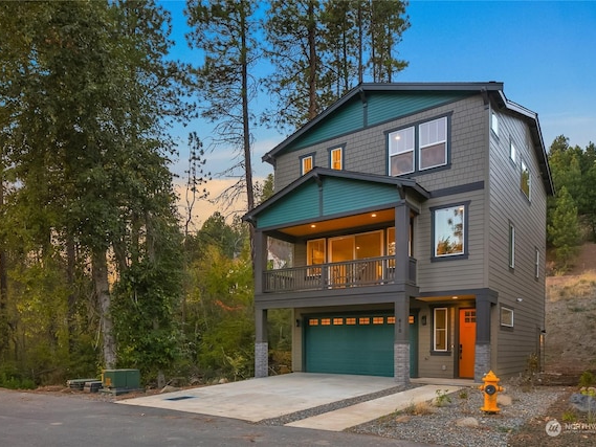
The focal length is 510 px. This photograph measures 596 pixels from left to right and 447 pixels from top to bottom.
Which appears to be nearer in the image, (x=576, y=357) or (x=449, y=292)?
(x=449, y=292)

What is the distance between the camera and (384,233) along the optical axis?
17.1 metres

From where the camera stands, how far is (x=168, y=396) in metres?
12.6

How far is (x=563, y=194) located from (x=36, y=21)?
43.6m

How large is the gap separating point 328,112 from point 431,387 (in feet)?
32.7

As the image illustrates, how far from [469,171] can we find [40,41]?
13.4 meters

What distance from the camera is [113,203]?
1723 centimetres

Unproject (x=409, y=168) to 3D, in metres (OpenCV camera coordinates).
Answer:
(3.49, -1.75, 16.26)

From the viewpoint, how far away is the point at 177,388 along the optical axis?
46.8 ft

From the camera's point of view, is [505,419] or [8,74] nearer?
[505,419]

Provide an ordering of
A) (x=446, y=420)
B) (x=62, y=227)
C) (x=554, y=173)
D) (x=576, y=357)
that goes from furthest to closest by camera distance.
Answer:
(x=554, y=173) → (x=576, y=357) → (x=62, y=227) → (x=446, y=420)

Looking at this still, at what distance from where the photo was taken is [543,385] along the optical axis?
1431cm

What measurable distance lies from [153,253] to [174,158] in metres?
5.56

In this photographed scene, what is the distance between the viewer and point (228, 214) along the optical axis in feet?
81.4

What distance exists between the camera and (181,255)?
18717 mm

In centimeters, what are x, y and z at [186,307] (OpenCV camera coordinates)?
(-535, 403, 2465)

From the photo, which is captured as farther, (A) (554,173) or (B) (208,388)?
(A) (554,173)

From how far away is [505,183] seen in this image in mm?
16208

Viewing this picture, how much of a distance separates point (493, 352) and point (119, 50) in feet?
51.1

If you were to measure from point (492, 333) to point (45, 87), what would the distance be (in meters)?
15.2

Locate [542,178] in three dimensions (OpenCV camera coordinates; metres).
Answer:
(10.73, -1.98, 22.82)

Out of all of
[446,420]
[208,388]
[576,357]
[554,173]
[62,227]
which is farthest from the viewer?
[554,173]

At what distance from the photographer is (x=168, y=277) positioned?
18179mm
